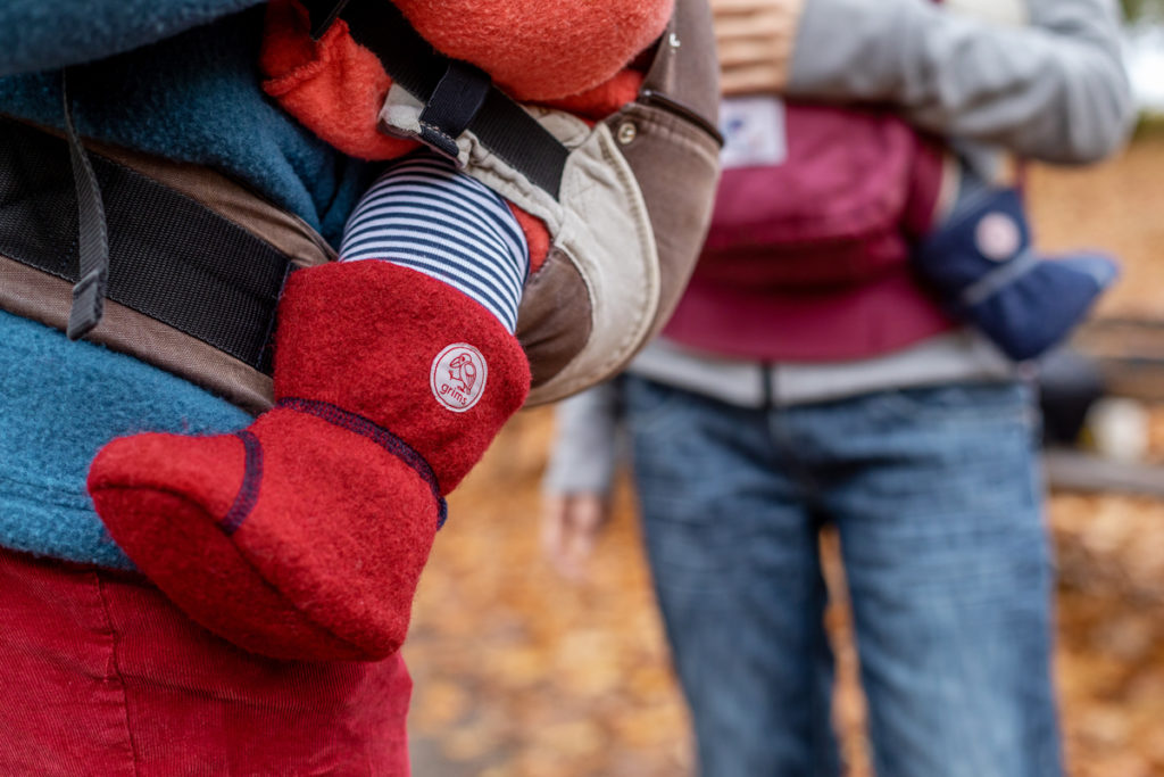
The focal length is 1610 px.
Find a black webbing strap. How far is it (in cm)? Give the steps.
Pixel: (86, 232)
Edge pixels: (67, 71), (91, 330)
Size in the image = √((91 − 67)² + (330 − 71)²) = 260 px
Physical size ≈ 10.9 cm
Depth = focal length × physical size ÷ size in the image = 1610 × 10.9 ÷ 260 = 67.5 cm
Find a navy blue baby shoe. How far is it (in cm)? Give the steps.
Pixel: (1009, 274)
Edge pixels: (937, 228), (1081, 321)
Size in the image = √((1081 − 937)² + (321 − 228)²) = 171 px
Physical size ≈ 12.1 cm
Depth = focal length × physical size ÷ size in the image = 1610 × 12.1 ÷ 171 = 113.9 cm
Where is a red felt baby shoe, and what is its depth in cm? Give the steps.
Pixel: (323, 468)
Edge pixels: (186, 611), (480, 306)
Size in the image = √((480 − 186)² + (611 − 306)²) = 424 px
Physical size ≈ 17.3 cm
Depth = focal length × physical size ÷ size in the image = 1610 × 17.3 ÷ 424 = 65.7 cm
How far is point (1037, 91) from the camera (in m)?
1.10
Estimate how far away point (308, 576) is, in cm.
64.2
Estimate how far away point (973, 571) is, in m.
1.15
